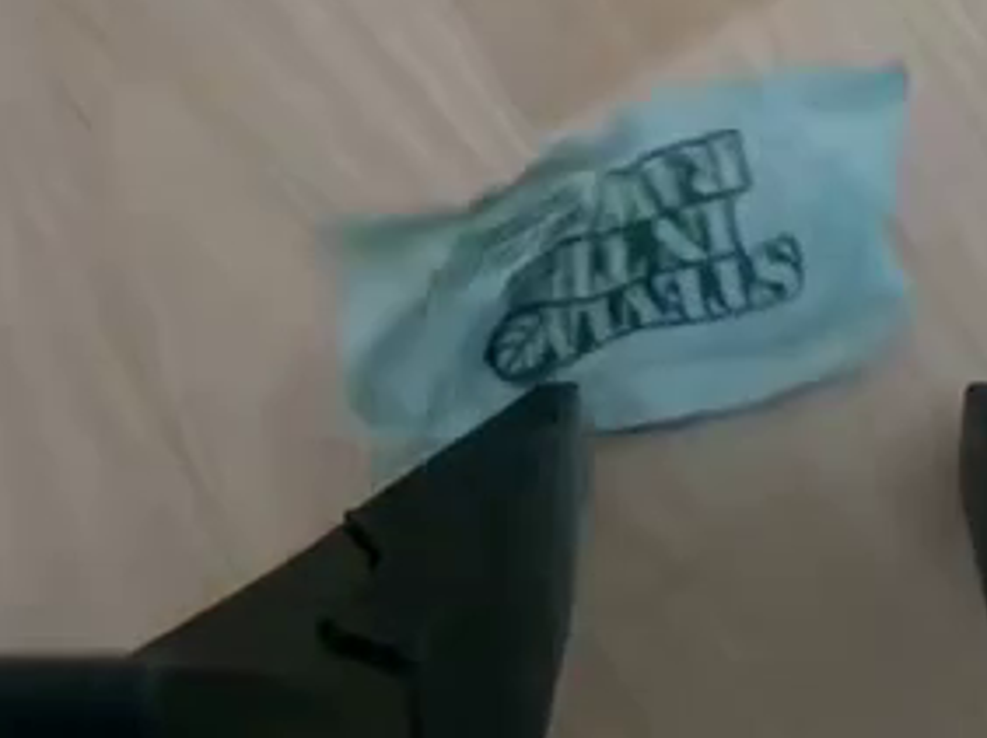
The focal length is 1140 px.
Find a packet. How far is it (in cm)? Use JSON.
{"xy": [631, 257], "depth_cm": 11.6}
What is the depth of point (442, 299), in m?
0.12
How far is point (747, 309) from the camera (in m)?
0.12
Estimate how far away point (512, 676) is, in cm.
8.0
